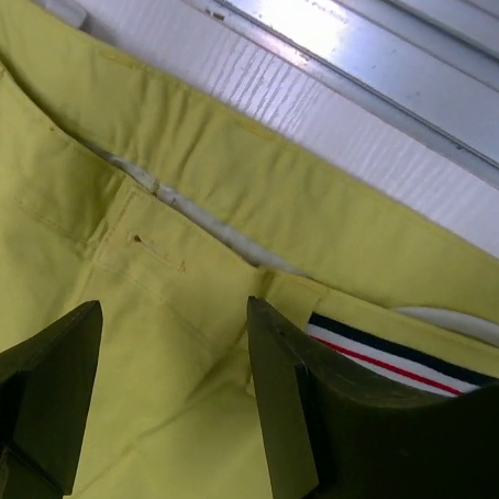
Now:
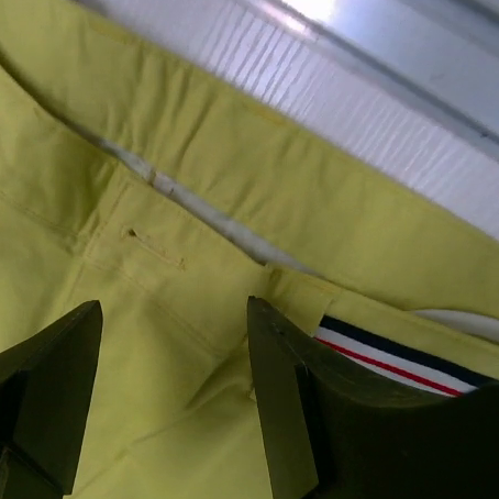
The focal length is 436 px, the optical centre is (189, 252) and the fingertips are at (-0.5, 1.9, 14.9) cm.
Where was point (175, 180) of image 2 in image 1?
[176, 191]
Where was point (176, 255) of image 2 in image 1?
[177, 258]
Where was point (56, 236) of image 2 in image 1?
[68, 242]
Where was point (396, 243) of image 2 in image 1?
[379, 245]
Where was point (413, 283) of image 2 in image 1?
[395, 283]
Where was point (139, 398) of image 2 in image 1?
[143, 394]
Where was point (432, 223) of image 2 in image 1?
[410, 228]
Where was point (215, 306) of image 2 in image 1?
[213, 306]
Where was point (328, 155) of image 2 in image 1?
[313, 166]
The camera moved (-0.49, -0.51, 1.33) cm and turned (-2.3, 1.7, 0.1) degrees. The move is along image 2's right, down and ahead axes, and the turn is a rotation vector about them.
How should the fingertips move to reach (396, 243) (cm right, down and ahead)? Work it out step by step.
Same point in image 1: (379, 245)
Lens distortion: small
With the camera's turn undone = (379, 245) rotated by (2.3, -1.7, -0.1) degrees = (364, 227)
Shift in x = 364 - 396 = -32 px
Pixels from centre = 364 - 189 = 175 px
Depth = (focal length * move right - pixels from centre * move ahead) / shift = (436 * (-0.49) - 175 * 1.33) / (-32) = (-213.64 - 232.75) / (-32) = -446.39 / (-32) = 13.9 cm
Right of the camera = (x - centre x) * depth / focal length = (396 - 189) * 13.9 / 436 = 6.6 cm
Down from the camera = (y - centre y) * depth / focal length = (243 - 252) * 13.9 / 436 = -0.3 cm
Offset = (right, down, depth) - fingertips = (6.6, -0.3, 13.9) - (-0.5, 1.9, 14.9) = (7.1, -2.2, -1.0) cm
Between the fingers? no
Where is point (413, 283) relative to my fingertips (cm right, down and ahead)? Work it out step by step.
Same point in image 1: (395, 283)
Lens distortion: small
With the camera's turn undone = (395, 283) rotated by (2.3, -1.7, -0.1) degrees = (379, 265)
Shift in x = 379 - 413 = -34 px
Pixels from centre = 379 - 189 = 190 px
Depth = (focal length * move right - pixels from centre * move ahead) / shift = (436 * (-0.49) - 190 * 1.33) / (-34) = (-213.64 - 252.7) / (-34) = -466.34 / (-34) = 13.7 cm
Right of the camera = (x - centre x) * depth / focal length = (413 - 189) * 13.7 / 436 = 7.0 cm
Down from the camera = (y - centre y) * depth / focal length = (283 - 252) * 13.7 / 436 = 1.0 cm
Offset = (right, down, depth) - fingertips = (7.0, 1.0, 13.7) - (-0.5, 1.9, 14.9) = (7.5, -0.9, -1.2) cm
Between the fingers? no
